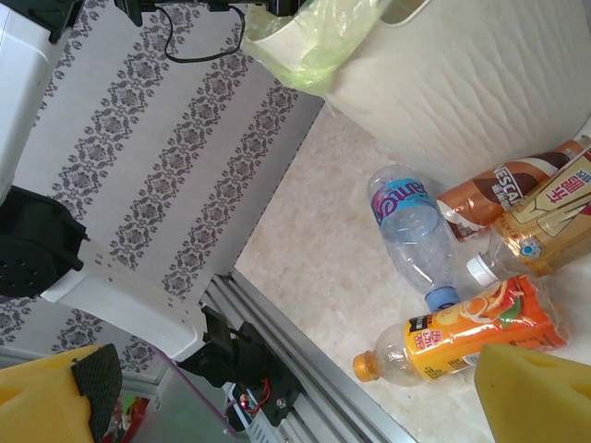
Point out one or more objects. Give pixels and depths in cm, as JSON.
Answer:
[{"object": "cream-and-red bottle", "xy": [554, 217], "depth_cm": 29.8}, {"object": "orange bottle", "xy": [471, 327], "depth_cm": 31.3}, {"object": "blue-labelled bottle", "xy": [406, 221], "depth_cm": 41.3}, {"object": "brown bottle", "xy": [494, 188], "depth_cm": 35.6}]

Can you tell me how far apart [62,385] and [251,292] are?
2.138ft

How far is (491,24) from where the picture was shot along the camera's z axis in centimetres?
27.1

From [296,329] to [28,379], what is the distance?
0.520 metres

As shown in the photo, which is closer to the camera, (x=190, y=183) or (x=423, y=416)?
(x=423, y=416)

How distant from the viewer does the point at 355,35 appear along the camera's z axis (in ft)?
0.839

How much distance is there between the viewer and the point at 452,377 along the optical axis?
14.33 inches

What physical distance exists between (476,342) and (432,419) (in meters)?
0.110

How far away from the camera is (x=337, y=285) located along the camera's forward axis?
540mm

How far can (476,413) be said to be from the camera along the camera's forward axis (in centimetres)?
33.6

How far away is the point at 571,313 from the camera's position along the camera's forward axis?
1.030 ft

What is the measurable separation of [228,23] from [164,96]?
0.200 meters

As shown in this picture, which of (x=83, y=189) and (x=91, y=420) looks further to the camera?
(x=83, y=189)

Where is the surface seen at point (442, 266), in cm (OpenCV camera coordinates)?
(15.4, 4.3, 38.0)

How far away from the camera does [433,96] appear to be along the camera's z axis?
0.311 meters

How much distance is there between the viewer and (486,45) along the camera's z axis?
11.12 inches

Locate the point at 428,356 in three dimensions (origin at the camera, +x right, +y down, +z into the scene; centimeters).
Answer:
(12.3, 12.1, 33.4)

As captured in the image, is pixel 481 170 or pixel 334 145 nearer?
pixel 481 170
